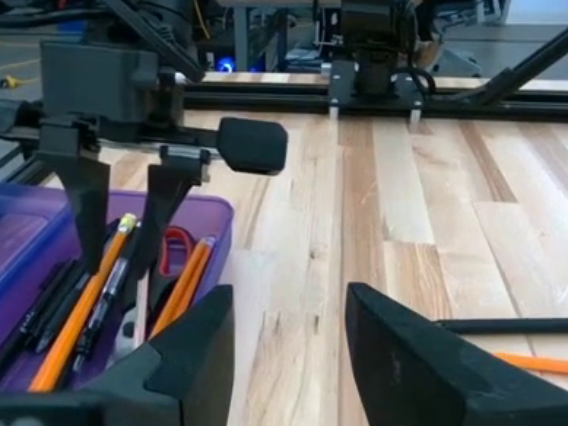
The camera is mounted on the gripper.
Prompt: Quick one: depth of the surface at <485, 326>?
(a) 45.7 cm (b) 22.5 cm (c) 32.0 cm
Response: (c) 32.0 cm

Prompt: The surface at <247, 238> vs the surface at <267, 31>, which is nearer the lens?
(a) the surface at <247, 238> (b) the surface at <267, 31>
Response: (a) the surface at <247, 238>

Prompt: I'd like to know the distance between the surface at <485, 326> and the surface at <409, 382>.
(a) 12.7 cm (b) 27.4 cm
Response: (b) 27.4 cm

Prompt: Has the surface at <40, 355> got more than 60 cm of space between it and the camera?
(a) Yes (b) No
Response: (b) No

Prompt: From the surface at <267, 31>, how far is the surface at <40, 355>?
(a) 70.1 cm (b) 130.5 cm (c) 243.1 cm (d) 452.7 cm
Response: (c) 243.1 cm

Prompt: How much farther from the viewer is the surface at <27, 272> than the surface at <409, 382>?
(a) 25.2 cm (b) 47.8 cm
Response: (a) 25.2 cm

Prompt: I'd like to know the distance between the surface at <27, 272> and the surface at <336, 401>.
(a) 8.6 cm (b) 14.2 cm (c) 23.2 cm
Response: (c) 23.2 cm

